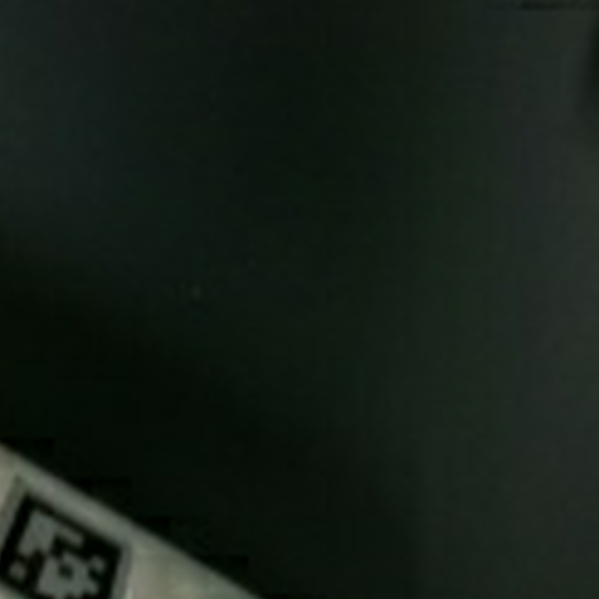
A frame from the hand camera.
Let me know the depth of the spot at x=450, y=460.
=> Close to 16.2cm.
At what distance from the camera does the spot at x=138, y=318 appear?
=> Roughly 15.4cm.
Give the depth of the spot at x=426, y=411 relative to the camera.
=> I'd estimate 16.0cm.
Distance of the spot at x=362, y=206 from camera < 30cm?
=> Yes
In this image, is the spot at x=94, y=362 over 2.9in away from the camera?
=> Yes
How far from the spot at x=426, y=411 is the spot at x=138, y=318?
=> They're about 6.0cm apart.
